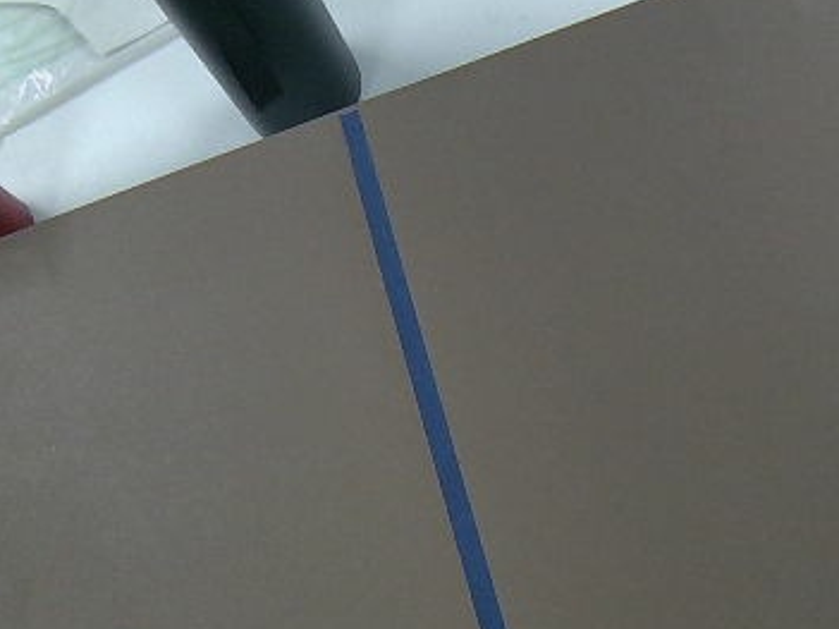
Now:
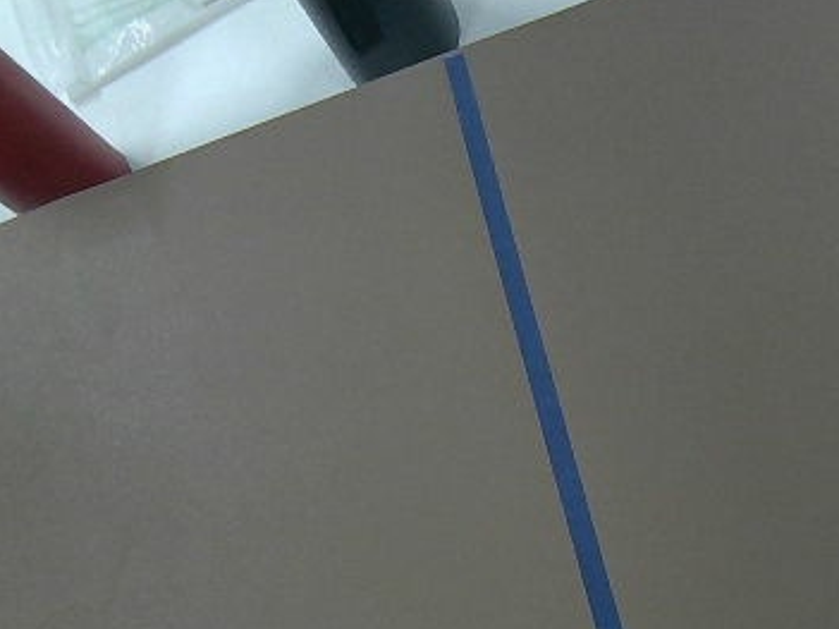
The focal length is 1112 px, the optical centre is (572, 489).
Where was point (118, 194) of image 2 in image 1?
[16, 250]
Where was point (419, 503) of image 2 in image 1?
[318, 551]
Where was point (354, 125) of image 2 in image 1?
[252, 180]
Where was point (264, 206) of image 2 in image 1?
[162, 259]
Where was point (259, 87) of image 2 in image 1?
[163, 137]
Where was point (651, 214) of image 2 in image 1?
[541, 265]
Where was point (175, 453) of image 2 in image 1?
[74, 505]
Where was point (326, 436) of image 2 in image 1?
[225, 486]
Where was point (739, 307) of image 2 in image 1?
[627, 355]
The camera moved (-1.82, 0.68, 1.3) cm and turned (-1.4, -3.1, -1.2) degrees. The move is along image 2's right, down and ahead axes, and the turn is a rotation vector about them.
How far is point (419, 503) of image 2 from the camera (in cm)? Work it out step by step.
Match in image 1: (318, 551)
Lens distortion: small
Without the rotation = (318, 551) rotated by (1.4, 3.1, 1.2) degrees = (380, 519)
Parallax in x = 380 - 419 = -39 px
Pixels from centre = 380 - 572 = -192 px
Depth = (focal length · move right - pixels from centre · move ahead) / parallax = (1112 · (-1.82) - (-192) · 1.3) / (-39) = (-2023.84 - (-249.6)) / (-39) = -1774.24 / (-39) = 45.5 cm
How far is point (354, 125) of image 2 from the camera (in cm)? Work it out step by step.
Match in image 1: (252, 180)
Lens distortion: small
Without the rotation = (252, 180) rotated by (1.4, 3.1, 1.2) degrees = (321, 149)
Parallax in x = 321 - 354 = -33 px
Pixels from centre = 321 - 572 = -251 px
Depth = (focal length · move right - pixels from centre · move ahead) / parallax = (1112 · (-1.82) - (-251) · 1.3) / (-33) = (-2023.84 - (-326.3)) / (-33) = -1697.54 / (-33) = 51.4 cm
